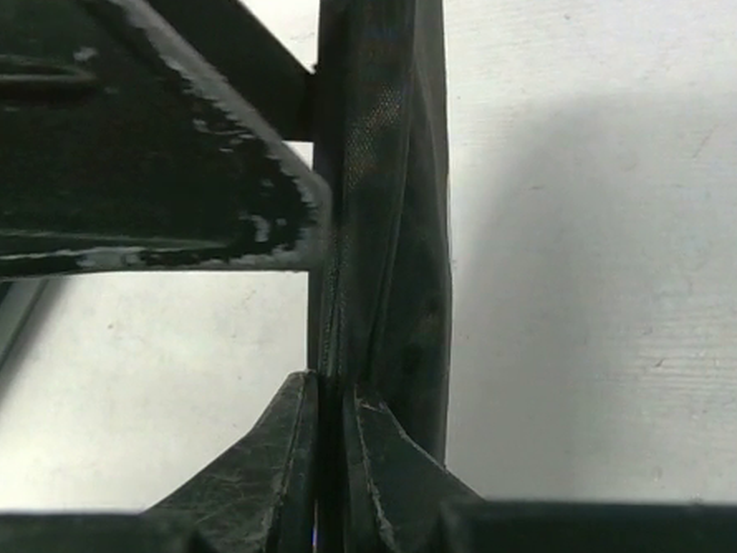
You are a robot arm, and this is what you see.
nearest pick (the spot at (703, 537), the spot at (45, 341)) = spot at (703, 537)
the spot at (717, 101) distance from viewpoint (cm) = 35.8
real distance the spot at (45, 341) to the spot at (717, 101) (cm) = 44.6
the spot at (423, 244) depth (from camera) (cm) = 15.2
the spot at (484, 467) compared to the spot at (47, 446), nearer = spot at (484, 467)
depth reading for the spot at (683, 280) (cm) = 34.5
